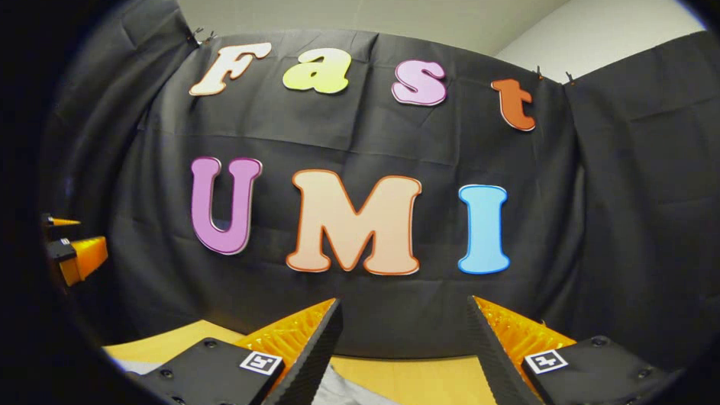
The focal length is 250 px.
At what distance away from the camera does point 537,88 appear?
0.943m

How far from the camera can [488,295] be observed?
0.683 m

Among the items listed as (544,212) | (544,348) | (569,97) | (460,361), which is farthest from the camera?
(569,97)

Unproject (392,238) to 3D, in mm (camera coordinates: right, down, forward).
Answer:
(94, 123, 727)

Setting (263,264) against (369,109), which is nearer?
(263,264)

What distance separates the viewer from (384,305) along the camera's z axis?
26.78 inches

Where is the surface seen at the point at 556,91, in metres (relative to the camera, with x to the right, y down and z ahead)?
(1.102, -0.747, 0.947)

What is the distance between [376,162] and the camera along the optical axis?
772 mm

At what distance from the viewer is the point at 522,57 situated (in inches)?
73.82

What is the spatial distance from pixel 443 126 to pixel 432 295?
677 mm

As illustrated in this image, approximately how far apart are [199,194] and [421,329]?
2.827 ft

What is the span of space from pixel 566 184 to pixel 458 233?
0.603 m

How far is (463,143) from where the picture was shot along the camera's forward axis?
82.4 cm

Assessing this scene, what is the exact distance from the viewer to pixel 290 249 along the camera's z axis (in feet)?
2.269

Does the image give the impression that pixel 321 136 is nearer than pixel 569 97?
Yes

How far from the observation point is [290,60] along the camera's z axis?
2.706 feet

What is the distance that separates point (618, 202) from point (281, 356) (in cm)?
118.3

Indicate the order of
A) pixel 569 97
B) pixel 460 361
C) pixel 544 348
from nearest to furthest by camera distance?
pixel 544 348 → pixel 460 361 → pixel 569 97

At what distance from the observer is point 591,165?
2.471 feet

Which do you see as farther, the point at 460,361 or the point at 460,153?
the point at 460,153

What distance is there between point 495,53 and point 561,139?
9.342ft

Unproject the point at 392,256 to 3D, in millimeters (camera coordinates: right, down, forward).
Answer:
(92, 185, 716)

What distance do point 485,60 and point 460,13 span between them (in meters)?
2.068
